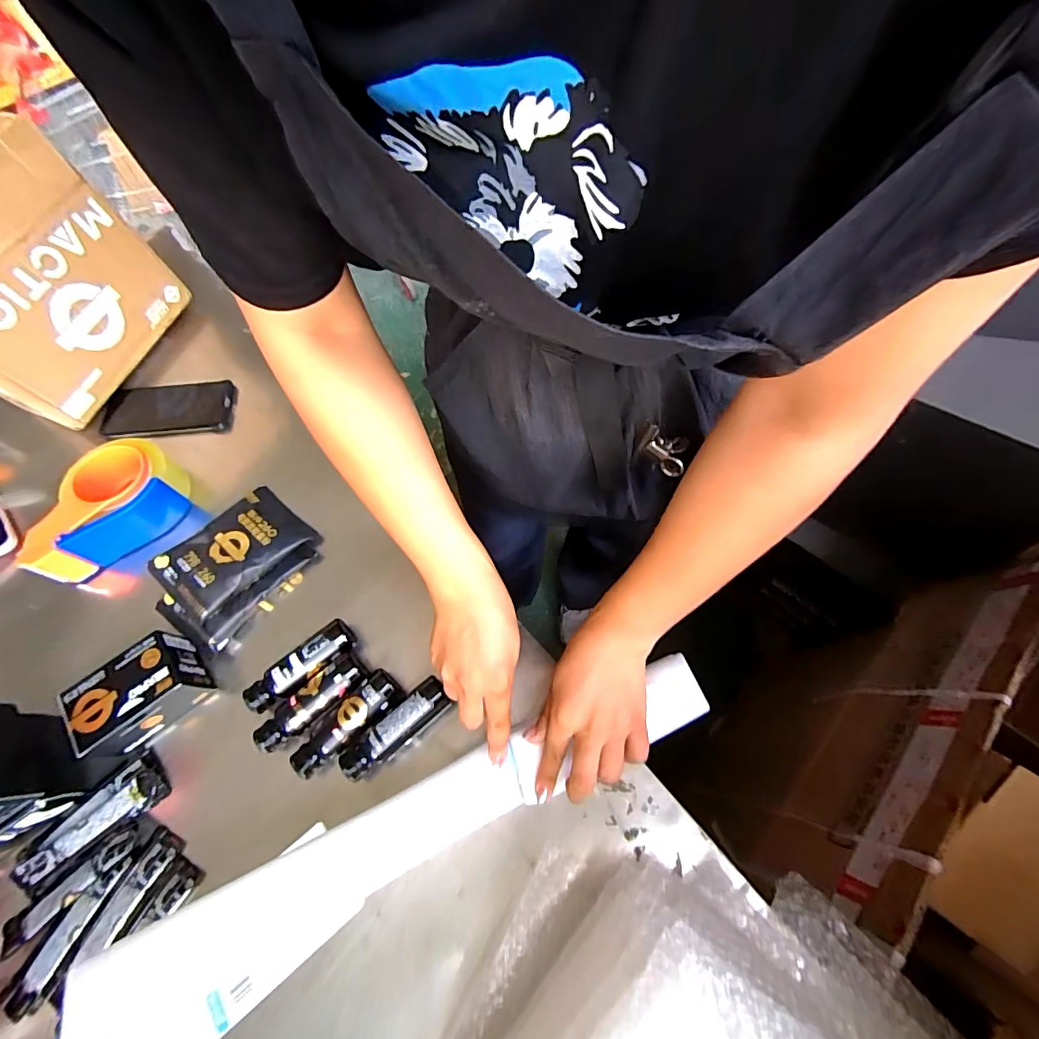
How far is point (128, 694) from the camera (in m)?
0.43
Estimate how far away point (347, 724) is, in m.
0.43
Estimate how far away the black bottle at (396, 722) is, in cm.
44.3
